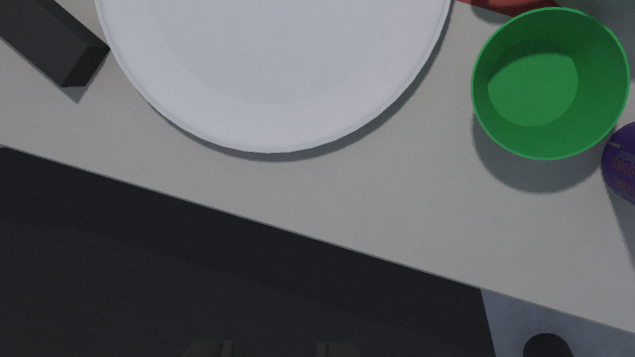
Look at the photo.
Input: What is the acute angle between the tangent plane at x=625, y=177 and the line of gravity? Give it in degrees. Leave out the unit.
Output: 0
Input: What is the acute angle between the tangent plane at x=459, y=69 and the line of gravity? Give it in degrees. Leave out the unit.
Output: 90
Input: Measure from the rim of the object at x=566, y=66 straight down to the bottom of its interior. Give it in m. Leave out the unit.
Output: 0.055
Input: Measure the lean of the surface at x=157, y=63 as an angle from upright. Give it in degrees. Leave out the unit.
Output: 73
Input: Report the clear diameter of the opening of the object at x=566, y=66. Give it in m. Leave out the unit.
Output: 0.080
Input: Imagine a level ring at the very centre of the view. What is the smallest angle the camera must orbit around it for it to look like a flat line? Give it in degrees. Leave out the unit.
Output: 76
